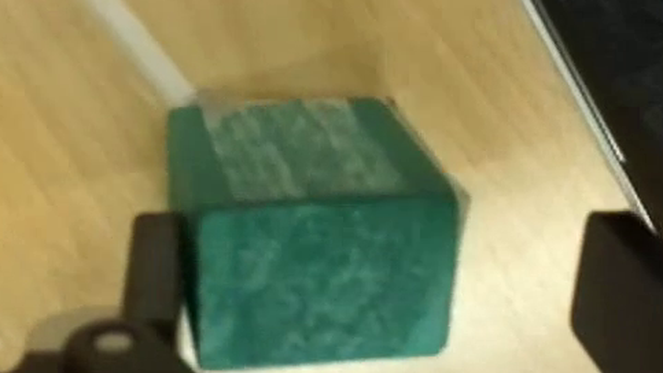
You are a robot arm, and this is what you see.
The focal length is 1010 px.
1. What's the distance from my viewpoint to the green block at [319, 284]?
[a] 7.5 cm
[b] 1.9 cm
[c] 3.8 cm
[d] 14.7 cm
d
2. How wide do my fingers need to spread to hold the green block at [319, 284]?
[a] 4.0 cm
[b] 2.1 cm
a
